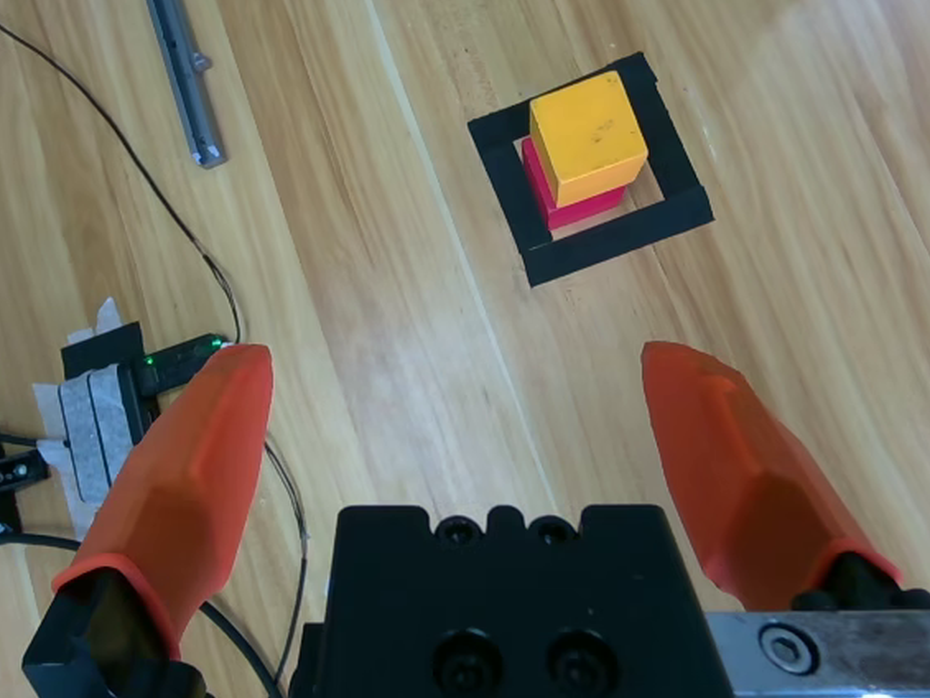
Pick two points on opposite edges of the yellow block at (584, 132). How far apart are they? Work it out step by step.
True span ≈ 5.1 cm
Edge pixels: (567, 85), (606, 191)
Apparent span = √((606 − 567)² + (191 − 85)²) = 113 px
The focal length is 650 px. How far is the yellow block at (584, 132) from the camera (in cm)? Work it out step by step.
Depth = focal length × true span ÷ apparent span = 650 × 5.1 ÷ 113 = 29.3 cm
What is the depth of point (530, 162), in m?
0.324
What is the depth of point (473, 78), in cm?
36.8
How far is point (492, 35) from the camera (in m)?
0.368
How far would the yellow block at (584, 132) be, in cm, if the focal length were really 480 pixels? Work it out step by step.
Depth = focal length × true span ÷ apparent span = 480 × 5.1 ÷ 113 = 21.7 cm
